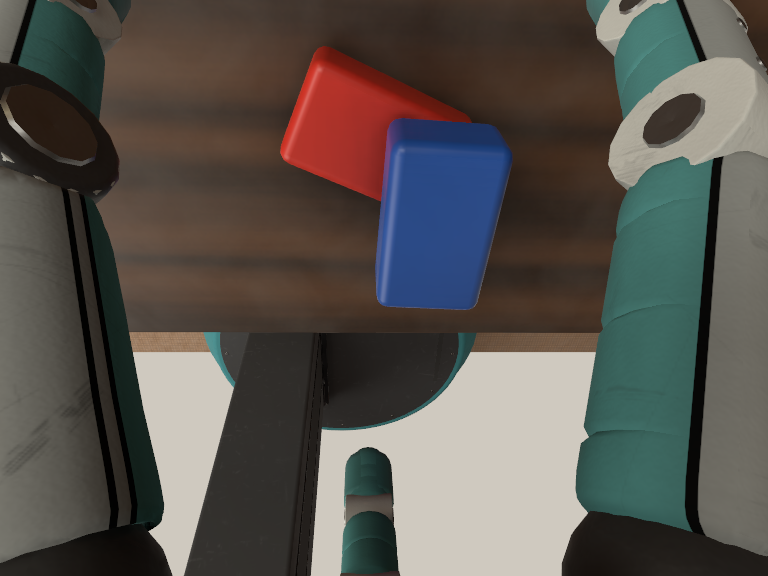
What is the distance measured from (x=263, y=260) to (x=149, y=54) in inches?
4.12

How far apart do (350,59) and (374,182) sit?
0.158 feet

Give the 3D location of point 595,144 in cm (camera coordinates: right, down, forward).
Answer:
(9.7, -6.6, 23.0)

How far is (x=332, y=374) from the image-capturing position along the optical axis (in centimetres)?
109.1

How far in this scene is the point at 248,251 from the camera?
0.258 meters

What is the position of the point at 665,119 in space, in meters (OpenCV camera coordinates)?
(0.034, -0.020, 0.060)

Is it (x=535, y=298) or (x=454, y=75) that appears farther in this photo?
(x=535, y=298)

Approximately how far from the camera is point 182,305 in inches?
10.91

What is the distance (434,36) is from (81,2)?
152mm

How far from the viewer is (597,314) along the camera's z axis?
11.53 inches

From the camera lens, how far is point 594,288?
0.281 metres

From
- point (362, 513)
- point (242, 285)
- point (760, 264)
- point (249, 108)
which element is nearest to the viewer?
point (760, 264)

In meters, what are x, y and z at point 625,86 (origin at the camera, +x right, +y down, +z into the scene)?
(0.035, -0.029, 0.073)

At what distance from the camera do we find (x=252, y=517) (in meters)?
0.615

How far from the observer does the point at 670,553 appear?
0.039 m

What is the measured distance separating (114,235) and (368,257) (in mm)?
127

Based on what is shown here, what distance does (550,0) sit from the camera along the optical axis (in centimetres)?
19.4

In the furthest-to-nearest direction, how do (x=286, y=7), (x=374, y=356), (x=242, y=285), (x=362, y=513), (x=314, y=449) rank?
(x=374, y=356)
(x=314, y=449)
(x=242, y=285)
(x=286, y=7)
(x=362, y=513)

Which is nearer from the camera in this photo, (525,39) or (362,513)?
(362,513)

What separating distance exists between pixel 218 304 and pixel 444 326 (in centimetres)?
12.9

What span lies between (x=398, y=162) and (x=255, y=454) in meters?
0.612

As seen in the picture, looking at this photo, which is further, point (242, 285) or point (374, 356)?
point (374, 356)

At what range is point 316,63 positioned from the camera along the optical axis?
0.586ft
